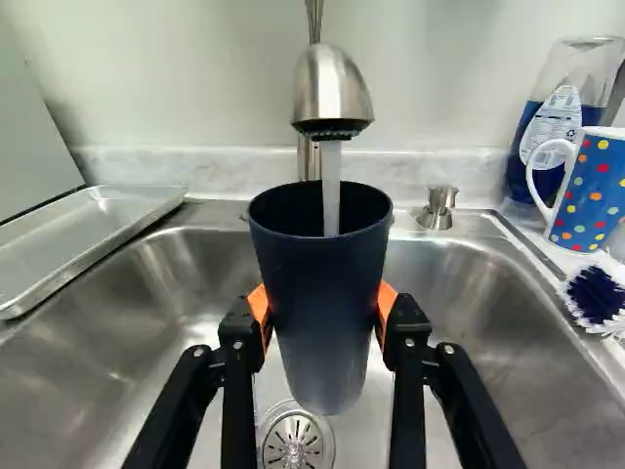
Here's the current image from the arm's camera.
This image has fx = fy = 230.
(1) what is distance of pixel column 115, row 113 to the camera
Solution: roughly 448 mm
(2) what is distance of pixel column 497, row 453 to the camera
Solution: roughly 77 mm
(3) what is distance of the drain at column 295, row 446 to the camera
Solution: roughly 322 mm
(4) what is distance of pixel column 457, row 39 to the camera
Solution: roughly 330 mm
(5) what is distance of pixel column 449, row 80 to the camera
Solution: roughly 359 mm
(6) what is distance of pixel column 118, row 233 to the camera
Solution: roughly 309 mm
